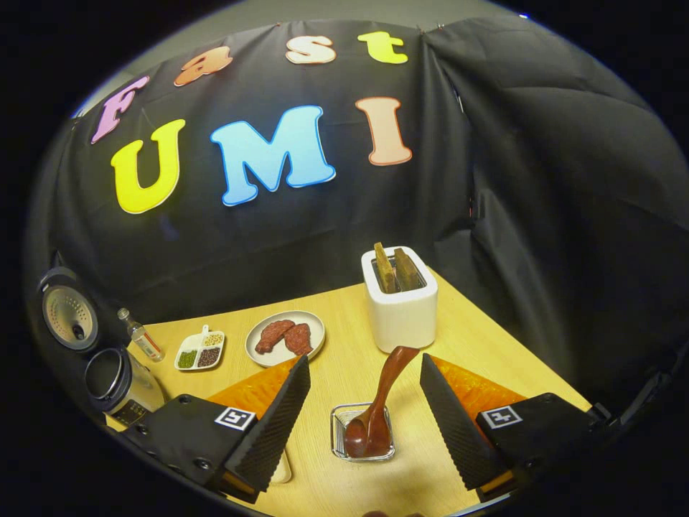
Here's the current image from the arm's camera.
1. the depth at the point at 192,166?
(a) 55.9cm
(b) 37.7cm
a
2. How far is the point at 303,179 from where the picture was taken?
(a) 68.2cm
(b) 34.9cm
a
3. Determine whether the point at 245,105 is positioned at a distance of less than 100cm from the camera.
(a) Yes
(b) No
a
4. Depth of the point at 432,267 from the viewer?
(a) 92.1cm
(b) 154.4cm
a
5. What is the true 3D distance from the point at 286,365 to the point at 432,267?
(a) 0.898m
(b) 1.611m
a
